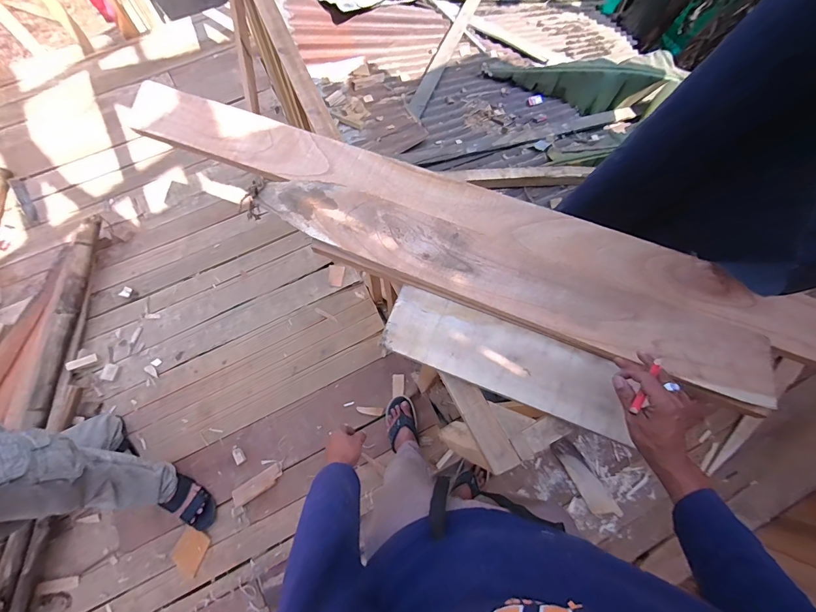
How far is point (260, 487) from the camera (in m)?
1.255
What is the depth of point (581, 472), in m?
1.270
